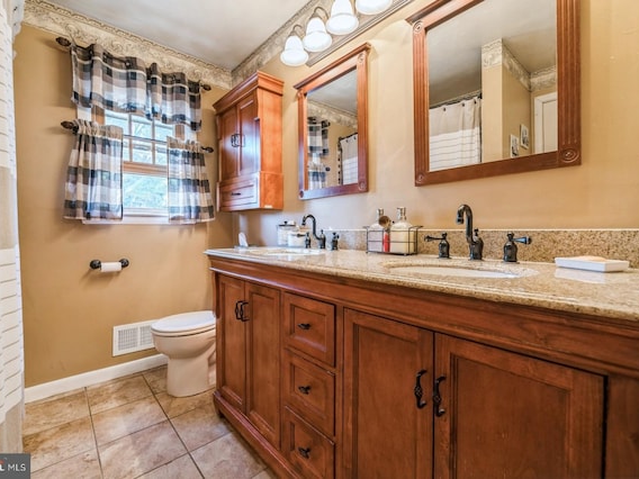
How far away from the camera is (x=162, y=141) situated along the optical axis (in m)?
2.30

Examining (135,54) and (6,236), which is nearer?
(6,236)

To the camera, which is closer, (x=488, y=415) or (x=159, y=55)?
(x=488, y=415)

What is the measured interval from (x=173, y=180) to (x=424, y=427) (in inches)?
91.3

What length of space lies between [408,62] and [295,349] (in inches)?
55.2

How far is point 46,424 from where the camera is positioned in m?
1.56

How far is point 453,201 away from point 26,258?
251 cm

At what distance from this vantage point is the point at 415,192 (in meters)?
1.39

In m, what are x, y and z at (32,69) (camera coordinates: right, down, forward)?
(-1.83, -1.09, 1.79)

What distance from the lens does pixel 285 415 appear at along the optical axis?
3.73 feet

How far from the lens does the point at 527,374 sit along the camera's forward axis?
56cm

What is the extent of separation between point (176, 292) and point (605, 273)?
2539mm

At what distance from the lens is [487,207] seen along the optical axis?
3.81 ft

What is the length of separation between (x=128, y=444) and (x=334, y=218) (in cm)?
159

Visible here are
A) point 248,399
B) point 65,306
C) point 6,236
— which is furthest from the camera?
point 65,306

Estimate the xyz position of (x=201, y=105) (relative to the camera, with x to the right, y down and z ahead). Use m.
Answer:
(-1.03, -1.17, 2.49)

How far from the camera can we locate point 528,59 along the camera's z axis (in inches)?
41.4

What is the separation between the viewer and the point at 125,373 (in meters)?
2.12

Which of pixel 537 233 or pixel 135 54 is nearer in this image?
pixel 537 233

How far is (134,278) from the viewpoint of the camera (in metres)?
2.17

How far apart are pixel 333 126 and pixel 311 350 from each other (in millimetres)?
1328

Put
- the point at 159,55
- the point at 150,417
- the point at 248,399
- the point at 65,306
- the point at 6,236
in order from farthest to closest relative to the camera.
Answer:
1. the point at 159,55
2. the point at 65,306
3. the point at 150,417
4. the point at 248,399
5. the point at 6,236

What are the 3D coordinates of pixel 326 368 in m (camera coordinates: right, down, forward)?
(0.02, 0.43, 0.95)
